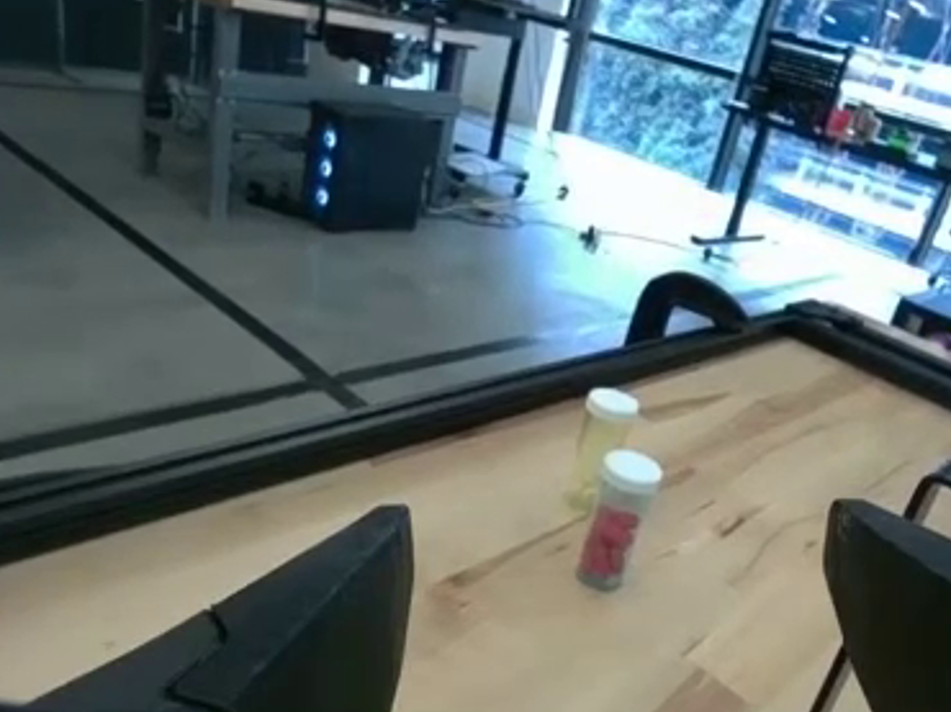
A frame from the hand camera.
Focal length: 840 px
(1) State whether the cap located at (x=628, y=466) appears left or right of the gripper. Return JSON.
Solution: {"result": "right"}
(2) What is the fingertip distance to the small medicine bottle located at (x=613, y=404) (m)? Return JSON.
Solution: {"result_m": 0.316}
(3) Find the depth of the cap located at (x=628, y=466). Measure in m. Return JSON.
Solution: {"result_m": 0.370}
